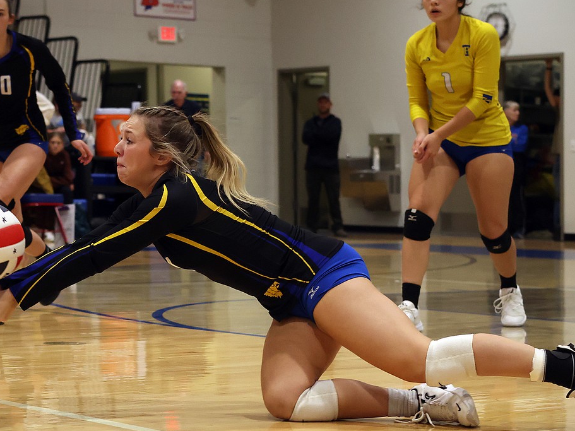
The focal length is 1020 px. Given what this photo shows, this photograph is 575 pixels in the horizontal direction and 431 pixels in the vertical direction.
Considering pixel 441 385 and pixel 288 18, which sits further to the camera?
pixel 288 18

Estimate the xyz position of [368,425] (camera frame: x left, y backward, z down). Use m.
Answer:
(-0.23, -2.90, 0.59)

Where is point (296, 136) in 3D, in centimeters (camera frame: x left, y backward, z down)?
(-17, -1804, -139)

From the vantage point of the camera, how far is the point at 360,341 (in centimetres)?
284

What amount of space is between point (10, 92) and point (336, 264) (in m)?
3.17

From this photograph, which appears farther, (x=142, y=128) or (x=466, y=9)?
(x=466, y=9)

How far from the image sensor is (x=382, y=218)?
16026 millimetres

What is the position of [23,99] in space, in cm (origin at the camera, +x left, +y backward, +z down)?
(145, -560, -64)

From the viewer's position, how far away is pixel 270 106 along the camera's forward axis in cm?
1808

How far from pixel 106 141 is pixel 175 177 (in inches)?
433

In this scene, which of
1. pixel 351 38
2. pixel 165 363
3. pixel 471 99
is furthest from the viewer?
pixel 351 38

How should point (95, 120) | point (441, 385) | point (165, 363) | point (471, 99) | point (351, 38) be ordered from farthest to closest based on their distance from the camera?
point (351, 38) > point (95, 120) > point (471, 99) > point (165, 363) > point (441, 385)

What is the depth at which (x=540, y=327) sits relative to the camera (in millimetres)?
5008

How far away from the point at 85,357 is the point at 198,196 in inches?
55.7

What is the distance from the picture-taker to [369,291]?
292 cm

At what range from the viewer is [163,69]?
18.8 m

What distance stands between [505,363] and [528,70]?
12.3 m

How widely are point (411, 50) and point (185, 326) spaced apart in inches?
70.1

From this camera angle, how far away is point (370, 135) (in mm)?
16157

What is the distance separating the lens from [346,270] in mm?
2991

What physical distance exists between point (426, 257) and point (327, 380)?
7.20 ft

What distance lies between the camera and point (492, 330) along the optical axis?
488 cm

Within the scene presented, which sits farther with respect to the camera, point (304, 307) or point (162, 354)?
point (162, 354)
